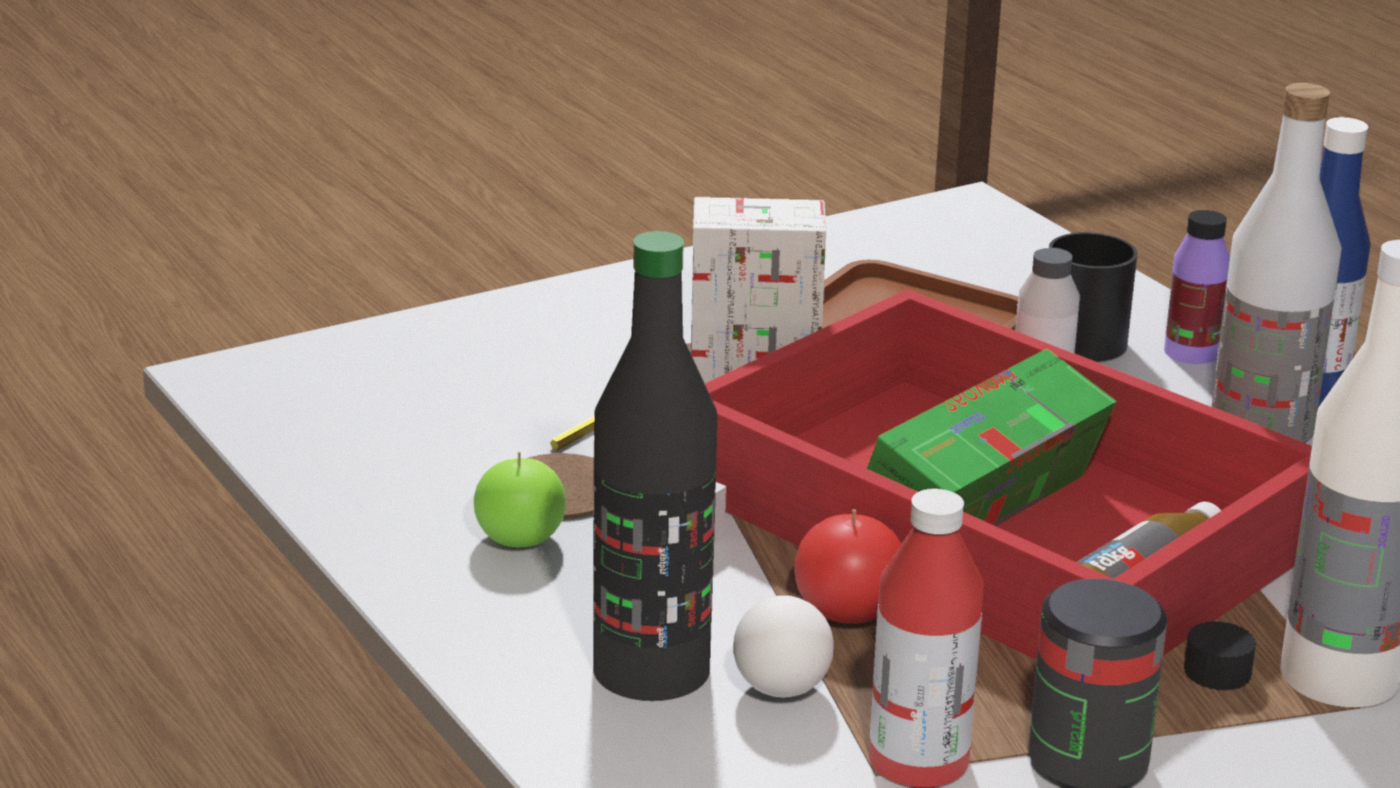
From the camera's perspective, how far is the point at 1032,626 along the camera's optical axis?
169.4 cm

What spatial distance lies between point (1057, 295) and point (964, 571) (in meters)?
0.535

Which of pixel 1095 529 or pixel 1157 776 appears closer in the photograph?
pixel 1157 776

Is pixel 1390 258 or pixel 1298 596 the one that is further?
pixel 1298 596

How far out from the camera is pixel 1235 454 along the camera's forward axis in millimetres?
1848

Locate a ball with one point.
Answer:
(783, 646)

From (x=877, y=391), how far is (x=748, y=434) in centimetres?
23.0

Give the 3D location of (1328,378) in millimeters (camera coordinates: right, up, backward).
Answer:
(483, 12, -2004)

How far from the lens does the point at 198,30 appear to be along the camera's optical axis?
4594mm

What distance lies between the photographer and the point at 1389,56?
4612mm

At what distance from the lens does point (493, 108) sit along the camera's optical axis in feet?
14.066

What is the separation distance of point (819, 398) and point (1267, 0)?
3149 mm

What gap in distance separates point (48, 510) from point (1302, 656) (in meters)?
1.829

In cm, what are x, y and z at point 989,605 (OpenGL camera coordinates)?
(19.0, -13.9, -171.5)

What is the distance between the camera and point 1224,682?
1672 millimetres

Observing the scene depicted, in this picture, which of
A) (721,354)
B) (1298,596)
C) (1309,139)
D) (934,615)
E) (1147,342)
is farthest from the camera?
(1147,342)

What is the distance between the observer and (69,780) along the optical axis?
2605 millimetres

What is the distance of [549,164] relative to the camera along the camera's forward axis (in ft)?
13.376
